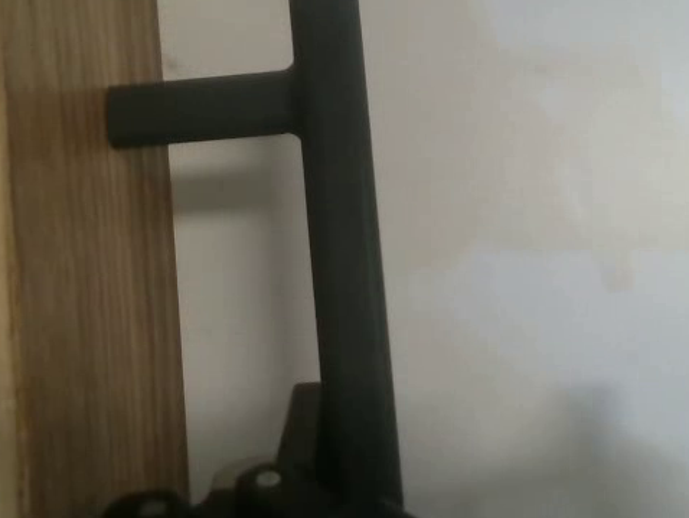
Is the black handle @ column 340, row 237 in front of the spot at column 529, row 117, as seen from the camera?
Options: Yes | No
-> Yes
